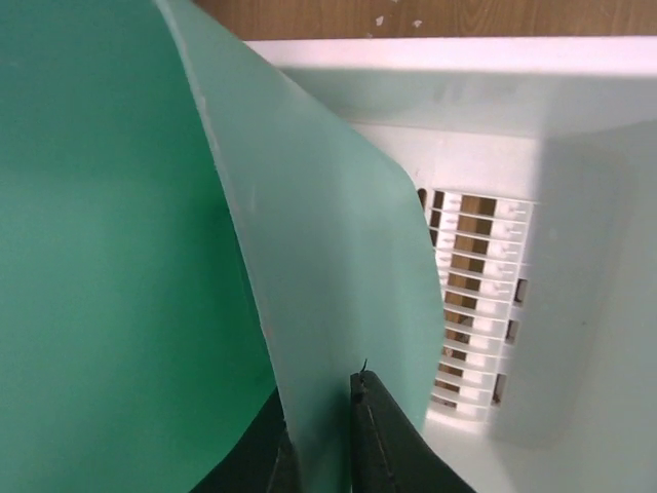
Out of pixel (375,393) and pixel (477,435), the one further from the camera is pixel (477,435).
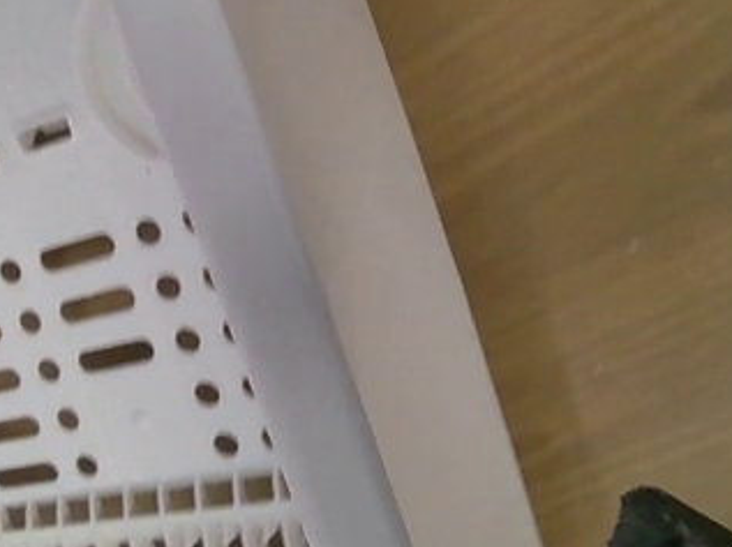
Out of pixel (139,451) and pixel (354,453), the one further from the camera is pixel (139,451).
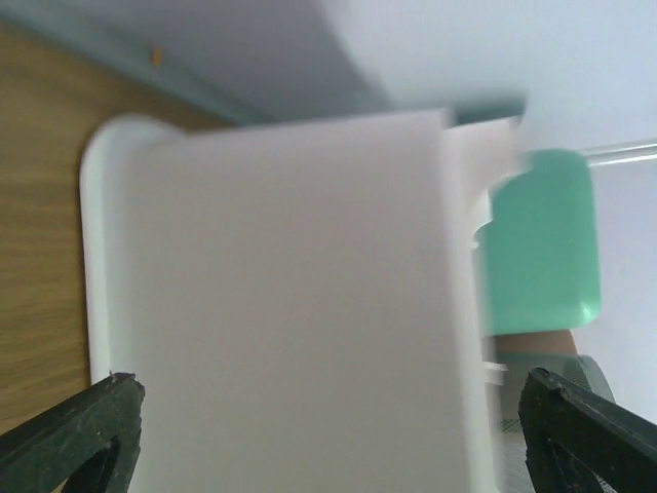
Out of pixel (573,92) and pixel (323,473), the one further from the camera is pixel (573,92).
